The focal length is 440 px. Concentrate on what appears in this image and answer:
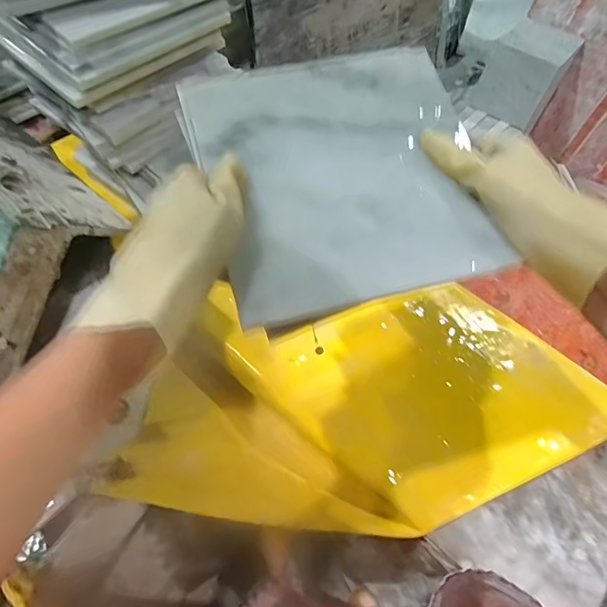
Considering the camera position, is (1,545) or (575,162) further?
(575,162)

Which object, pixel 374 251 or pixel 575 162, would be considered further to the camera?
pixel 575 162

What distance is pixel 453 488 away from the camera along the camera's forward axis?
0.498m

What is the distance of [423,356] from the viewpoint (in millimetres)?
582

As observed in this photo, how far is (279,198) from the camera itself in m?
0.303

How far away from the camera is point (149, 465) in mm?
503

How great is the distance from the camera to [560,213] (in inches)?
10.90

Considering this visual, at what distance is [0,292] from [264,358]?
0.960ft

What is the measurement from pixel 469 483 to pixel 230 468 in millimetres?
285

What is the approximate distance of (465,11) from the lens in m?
1.977

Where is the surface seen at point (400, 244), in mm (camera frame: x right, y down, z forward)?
(67, -40, 300)

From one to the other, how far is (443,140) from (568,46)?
1.405 metres

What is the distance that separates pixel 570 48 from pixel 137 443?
1593 millimetres

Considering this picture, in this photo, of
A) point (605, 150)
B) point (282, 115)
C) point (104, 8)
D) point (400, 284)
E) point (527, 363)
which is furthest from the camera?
point (605, 150)

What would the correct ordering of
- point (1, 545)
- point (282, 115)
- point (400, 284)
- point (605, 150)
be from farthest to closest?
point (605, 150)
point (282, 115)
point (400, 284)
point (1, 545)

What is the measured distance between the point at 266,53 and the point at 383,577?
4.856 ft

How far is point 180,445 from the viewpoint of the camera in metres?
0.548

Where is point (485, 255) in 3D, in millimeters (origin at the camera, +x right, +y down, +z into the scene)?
(128, -34, 305)

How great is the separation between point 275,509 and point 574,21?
1.613m

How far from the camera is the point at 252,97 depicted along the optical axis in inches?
13.09

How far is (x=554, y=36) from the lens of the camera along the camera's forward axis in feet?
4.442

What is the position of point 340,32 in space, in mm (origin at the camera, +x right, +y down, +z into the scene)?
(120, -868, 1397)
